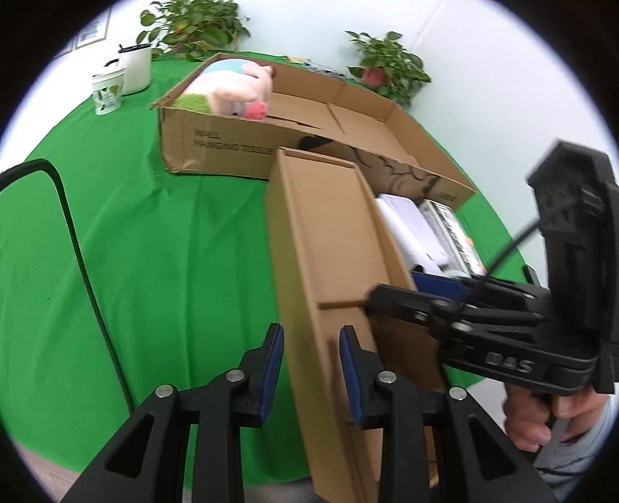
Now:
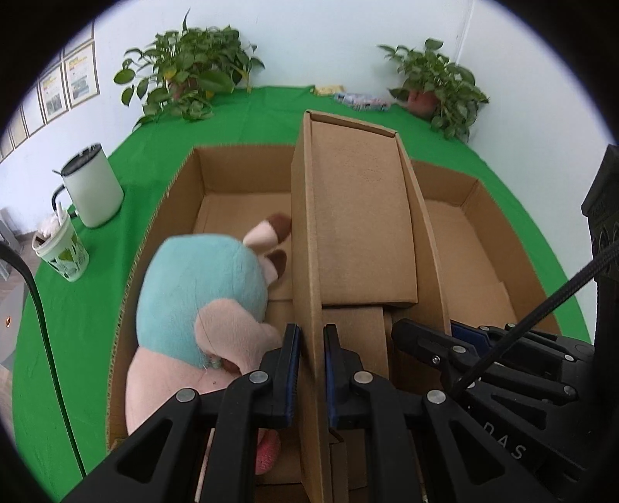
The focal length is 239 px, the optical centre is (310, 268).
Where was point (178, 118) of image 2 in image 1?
[181, 59]
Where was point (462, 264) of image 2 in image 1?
[379, 139]
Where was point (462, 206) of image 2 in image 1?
[385, 121]
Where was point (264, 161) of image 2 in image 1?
hidden
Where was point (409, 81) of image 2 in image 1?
[365, 59]
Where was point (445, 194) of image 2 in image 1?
[372, 111]
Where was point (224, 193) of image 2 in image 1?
hidden
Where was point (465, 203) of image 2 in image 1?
[387, 121]
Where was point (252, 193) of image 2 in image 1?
hidden
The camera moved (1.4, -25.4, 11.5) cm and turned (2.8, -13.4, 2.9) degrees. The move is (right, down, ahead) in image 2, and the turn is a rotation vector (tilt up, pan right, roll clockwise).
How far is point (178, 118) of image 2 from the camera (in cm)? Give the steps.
Match in image 1: (181, 59)
Lens distortion: too large to triangulate
Depth by eye ≈ 49.2 cm
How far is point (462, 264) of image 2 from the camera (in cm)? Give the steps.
Match in image 1: (379, 139)
Lens distortion: too large to triangulate
Depth by eye ≈ 28.6 cm
